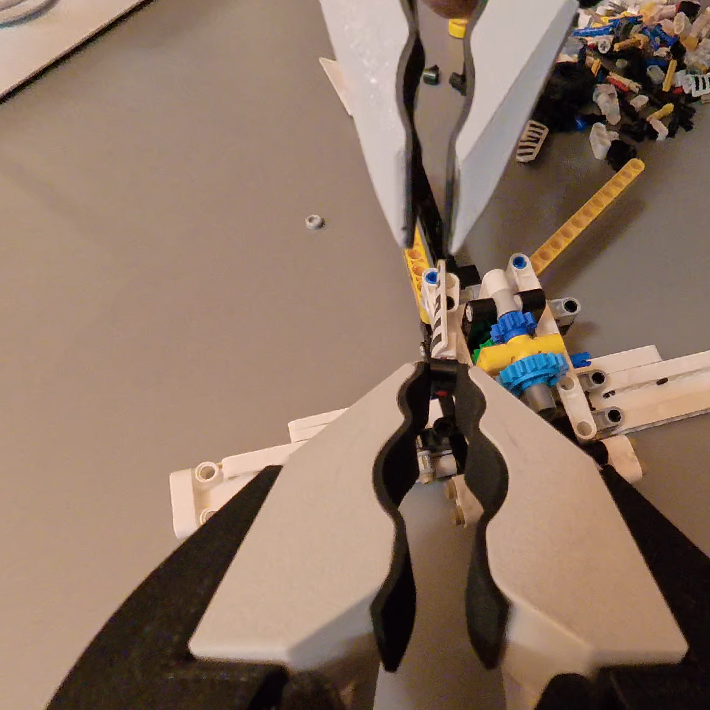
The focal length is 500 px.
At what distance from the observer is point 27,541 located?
184 millimetres

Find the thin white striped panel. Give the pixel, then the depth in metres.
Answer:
[437, 316], 0.152 metres

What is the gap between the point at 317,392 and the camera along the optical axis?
20.9 centimetres

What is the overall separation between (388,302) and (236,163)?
129mm

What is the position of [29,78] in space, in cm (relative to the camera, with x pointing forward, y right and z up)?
(36.4, -18.2, 15.7)

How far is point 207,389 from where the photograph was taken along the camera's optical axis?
21.5cm

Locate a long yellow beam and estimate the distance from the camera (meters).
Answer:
(588, 216), 0.208 meters

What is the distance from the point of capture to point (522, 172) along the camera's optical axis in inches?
11.14

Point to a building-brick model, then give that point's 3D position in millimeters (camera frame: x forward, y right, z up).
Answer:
[530,349], at (139, 51, 1)

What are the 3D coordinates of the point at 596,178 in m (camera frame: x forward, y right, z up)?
(0.276, 0.138, 0.098)

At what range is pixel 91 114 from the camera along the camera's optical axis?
1.111 feet

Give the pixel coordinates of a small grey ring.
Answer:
(314, 222)

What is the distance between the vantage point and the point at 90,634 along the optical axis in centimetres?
16.3

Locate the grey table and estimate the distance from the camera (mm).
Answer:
[108, 339], 236 mm

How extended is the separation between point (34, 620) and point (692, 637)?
0.19 meters

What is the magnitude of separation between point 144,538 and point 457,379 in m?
0.12

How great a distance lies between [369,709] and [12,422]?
16.9 cm

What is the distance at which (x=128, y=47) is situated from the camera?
383 millimetres

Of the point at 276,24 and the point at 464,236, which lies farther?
the point at 276,24

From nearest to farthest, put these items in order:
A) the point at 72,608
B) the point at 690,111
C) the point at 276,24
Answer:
the point at 72,608, the point at 690,111, the point at 276,24

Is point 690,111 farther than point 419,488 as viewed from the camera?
Yes

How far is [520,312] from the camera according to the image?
14.4 cm
